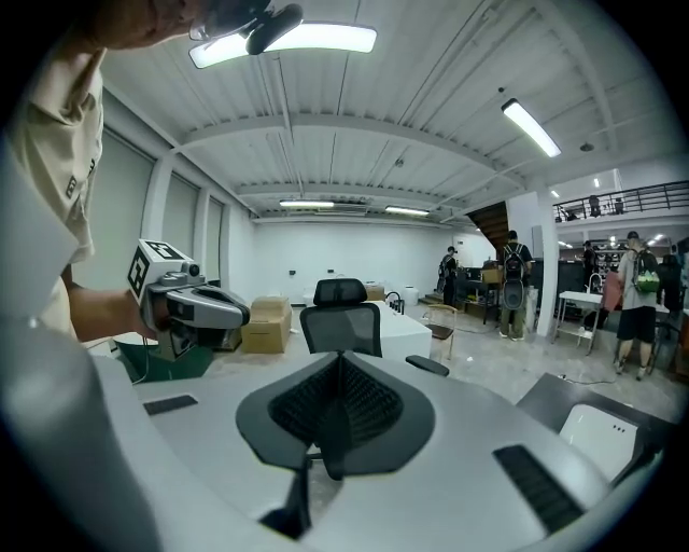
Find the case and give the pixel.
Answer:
(608, 428)

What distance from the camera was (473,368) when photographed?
4.849ft

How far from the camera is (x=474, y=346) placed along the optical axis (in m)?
1.944

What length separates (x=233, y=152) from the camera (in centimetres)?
181.1

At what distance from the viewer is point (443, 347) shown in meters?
2.054

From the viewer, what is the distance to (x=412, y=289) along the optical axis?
15.589 ft

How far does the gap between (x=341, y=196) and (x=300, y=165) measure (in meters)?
1.581

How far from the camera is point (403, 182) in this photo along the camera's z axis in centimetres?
302.8

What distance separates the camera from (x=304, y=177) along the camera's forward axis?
2.847 m

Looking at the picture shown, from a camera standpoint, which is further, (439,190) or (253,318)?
(439,190)

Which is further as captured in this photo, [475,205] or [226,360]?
[475,205]

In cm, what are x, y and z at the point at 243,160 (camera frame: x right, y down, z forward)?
(-160.4, -179.5, 204.5)

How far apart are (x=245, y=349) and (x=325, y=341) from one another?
1777mm

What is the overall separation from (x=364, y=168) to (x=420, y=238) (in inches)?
126.82

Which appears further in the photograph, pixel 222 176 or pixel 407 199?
pixel 407 199

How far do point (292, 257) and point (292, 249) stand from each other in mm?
220

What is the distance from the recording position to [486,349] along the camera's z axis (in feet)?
5.849

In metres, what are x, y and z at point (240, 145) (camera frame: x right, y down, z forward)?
(-1.447, -1.779, 1.690)
